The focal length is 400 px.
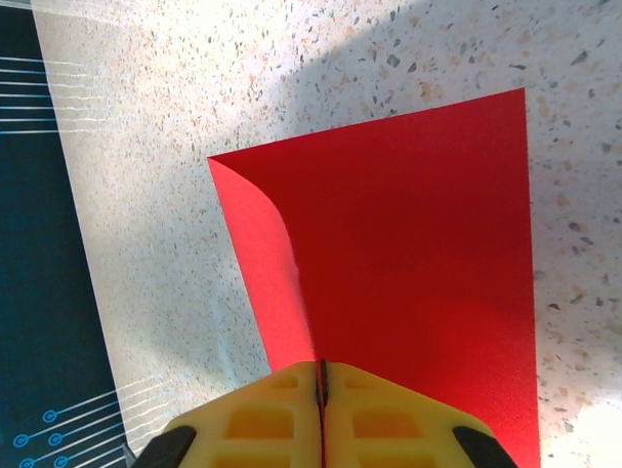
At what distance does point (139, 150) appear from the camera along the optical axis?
320 mm

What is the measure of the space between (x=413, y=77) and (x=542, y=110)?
0.038m

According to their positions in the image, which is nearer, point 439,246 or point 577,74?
point 577,74

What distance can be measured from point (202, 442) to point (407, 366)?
0.074 meters

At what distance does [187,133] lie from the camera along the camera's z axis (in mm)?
244

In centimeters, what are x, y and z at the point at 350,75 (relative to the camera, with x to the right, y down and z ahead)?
(1.3, -5.3, 13.4)

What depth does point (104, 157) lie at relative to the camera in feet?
1.362

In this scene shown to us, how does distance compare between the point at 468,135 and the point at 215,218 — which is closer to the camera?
the point at 468,135

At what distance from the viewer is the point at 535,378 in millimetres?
103

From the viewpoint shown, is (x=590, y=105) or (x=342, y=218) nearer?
(x=590, y=105)

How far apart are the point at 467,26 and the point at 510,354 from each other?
8.6 cm

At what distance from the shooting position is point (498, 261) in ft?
0.334

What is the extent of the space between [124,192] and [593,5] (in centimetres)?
37.6

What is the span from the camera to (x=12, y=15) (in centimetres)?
59.2

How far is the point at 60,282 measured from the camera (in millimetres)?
613

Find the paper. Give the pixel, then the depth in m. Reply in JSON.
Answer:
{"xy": [398, 252], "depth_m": 0.110}

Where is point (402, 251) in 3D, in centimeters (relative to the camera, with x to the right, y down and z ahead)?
(2.5, 0.5, 11.0)

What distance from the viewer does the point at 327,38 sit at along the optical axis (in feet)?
0.458
